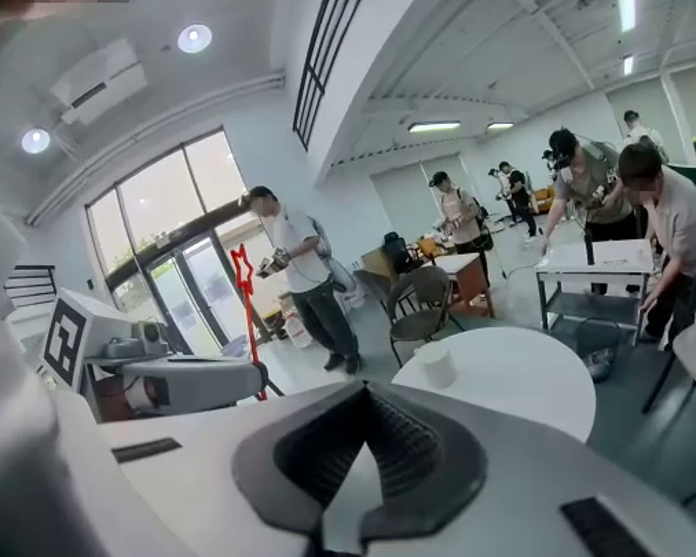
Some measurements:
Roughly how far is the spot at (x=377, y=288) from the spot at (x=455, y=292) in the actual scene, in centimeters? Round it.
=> Around 96 centimeters.
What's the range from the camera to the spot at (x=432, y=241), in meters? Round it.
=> The camera is 3.98 meters from the spot at (x=432, y=241).
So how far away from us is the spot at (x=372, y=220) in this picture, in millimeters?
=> It's about 4451 millimeters away.
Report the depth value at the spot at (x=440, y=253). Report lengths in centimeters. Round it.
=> I'd say 398 centimeters.
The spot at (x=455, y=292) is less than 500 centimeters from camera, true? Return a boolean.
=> True
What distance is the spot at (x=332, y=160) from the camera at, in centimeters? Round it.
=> The depth is 315 centimeters.
